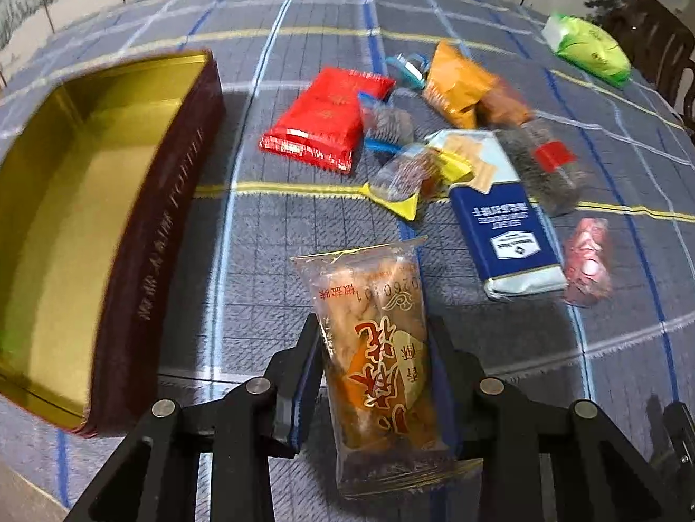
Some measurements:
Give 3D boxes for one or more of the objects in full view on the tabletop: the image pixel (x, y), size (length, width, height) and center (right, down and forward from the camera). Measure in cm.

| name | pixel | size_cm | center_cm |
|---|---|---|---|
| pink wrapped candy | [587, 276] | [4.9, 2.5, 3.1] | [14.3, 0.3, 16.1] |
| yellow clear snack packet | [419, 170] | [5.7, 3.4, 2.5] | [4.1, -4.6, 18.1] |

